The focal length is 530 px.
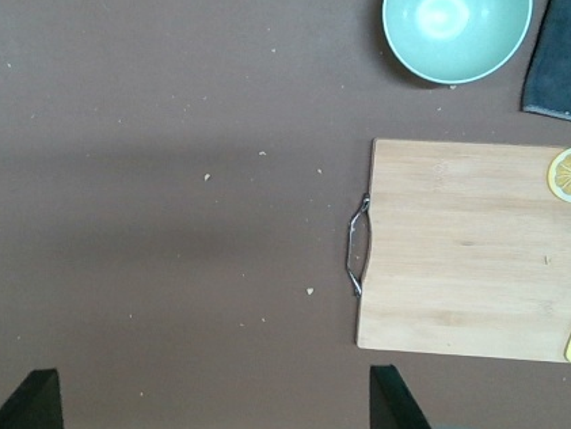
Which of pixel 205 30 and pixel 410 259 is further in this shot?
pixel 410 259

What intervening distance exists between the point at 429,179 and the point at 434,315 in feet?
0.50

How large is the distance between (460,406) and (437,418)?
0.03 meters

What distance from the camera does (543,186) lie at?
552 mm

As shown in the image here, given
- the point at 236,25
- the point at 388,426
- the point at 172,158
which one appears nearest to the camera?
the point at 388,426

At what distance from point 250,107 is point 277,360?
29.0 cm

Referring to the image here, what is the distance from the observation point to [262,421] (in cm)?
63.8

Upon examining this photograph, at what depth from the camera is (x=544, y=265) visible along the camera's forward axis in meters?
0.57

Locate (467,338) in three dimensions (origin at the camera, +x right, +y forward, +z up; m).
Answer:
(0.198, 0.595, -0.135)

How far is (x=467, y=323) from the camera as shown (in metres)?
0.59

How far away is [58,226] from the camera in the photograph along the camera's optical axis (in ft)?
1.91

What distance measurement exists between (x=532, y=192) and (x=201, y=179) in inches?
13.58

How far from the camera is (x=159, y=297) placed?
60.1cm

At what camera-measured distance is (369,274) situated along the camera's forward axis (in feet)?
1.90

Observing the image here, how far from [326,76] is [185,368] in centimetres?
37.1

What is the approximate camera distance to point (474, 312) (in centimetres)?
58.7

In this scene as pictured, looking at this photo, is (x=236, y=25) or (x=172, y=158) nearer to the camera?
(x=236, y=25)

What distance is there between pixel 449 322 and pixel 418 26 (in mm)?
315

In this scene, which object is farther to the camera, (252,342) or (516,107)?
(252,342)

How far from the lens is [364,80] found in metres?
0.54

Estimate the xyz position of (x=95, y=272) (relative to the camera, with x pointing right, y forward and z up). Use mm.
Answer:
(-219, 595, -66)

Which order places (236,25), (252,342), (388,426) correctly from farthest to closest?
1. (252,342)
2. (236,25)
3. (388,426)

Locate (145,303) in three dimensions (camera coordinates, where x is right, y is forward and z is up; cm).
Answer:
(-16.2, 60.3, -10.2)
